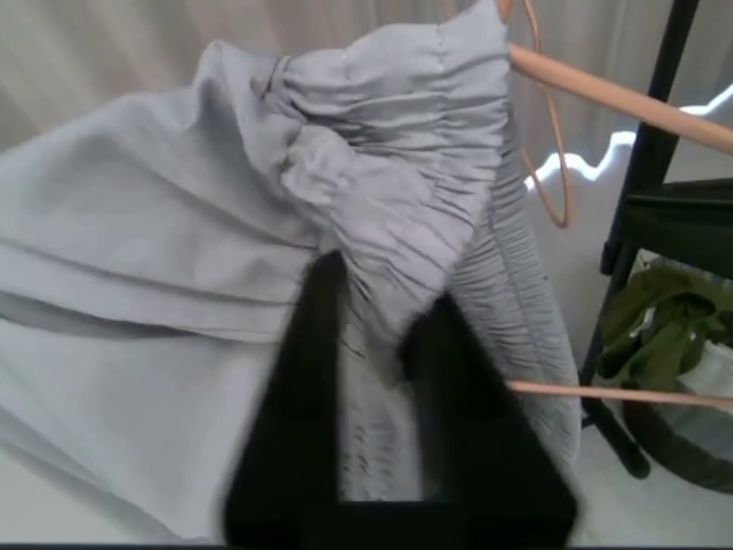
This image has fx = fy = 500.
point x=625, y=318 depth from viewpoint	0.784 meters.
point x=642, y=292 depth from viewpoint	0.759 meters.
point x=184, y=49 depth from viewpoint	0.946 meters.
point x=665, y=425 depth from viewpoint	0.954 meters.
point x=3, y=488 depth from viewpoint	1.286 meters.
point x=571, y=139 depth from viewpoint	1.506 meters.
